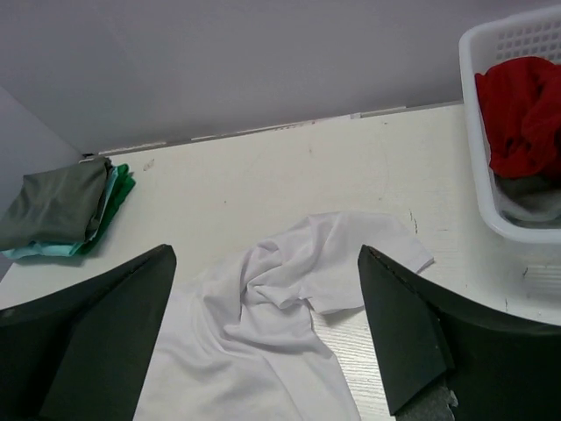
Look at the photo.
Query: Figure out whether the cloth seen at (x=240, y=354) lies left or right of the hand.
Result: left
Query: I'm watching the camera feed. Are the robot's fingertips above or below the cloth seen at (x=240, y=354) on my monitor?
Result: above
